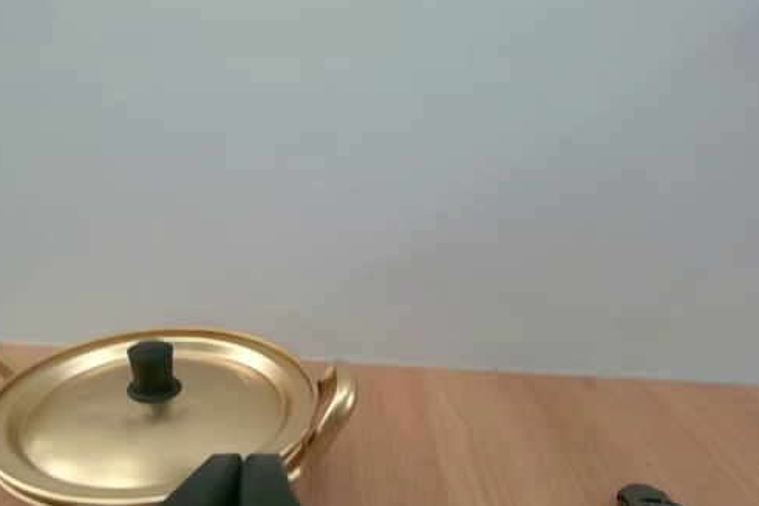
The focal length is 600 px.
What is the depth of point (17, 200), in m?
0.466
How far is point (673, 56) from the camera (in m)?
0.396
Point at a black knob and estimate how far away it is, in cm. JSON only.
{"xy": [153, 384], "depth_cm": 30.0}
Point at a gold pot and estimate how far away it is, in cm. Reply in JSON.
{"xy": [91, 430], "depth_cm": 28.4}
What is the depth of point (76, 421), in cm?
29.2
